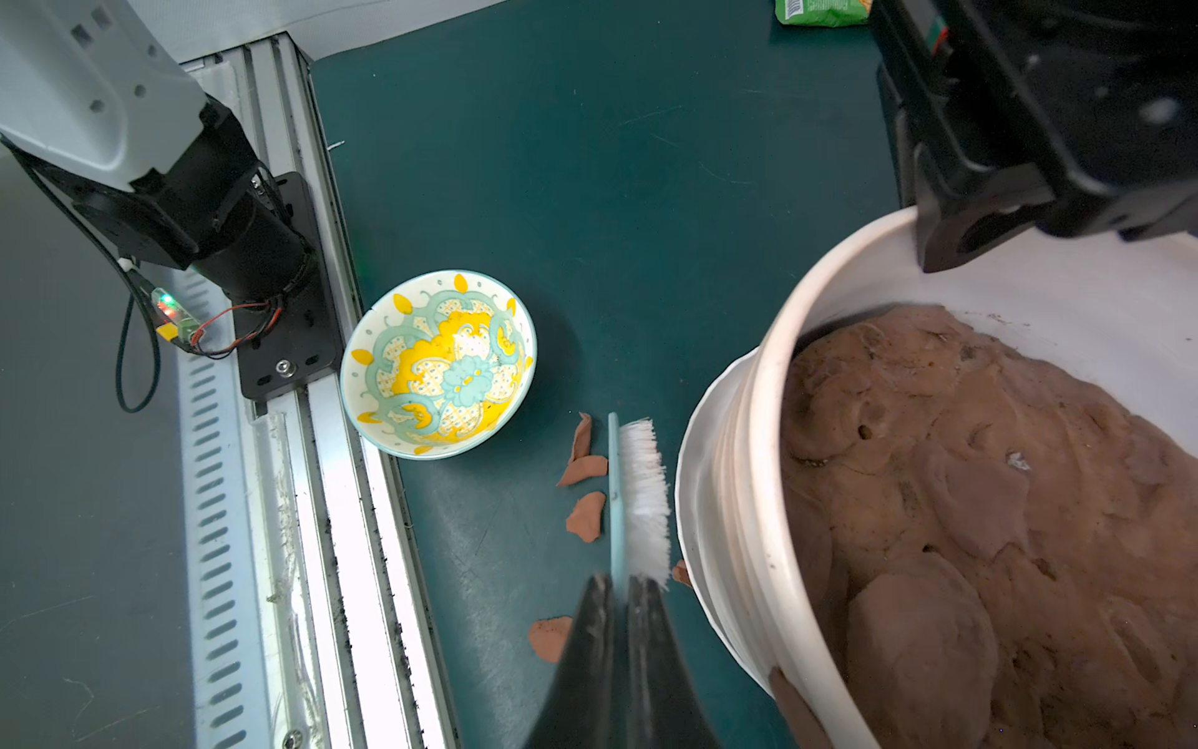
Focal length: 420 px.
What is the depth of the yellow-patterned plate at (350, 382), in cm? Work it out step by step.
Physical span ≈ 13.1 cm
Opposite edges: (354, 426), (522, 304)
Span in the image = √((522 − 354)² + (426 − 304)²) = 208 px
Depth = focal length × physical span / span in the image = 420 × 13.1 / 208 = 26.5 cm
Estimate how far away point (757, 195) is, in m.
0.39
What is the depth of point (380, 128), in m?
0.45
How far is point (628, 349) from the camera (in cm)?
33.6
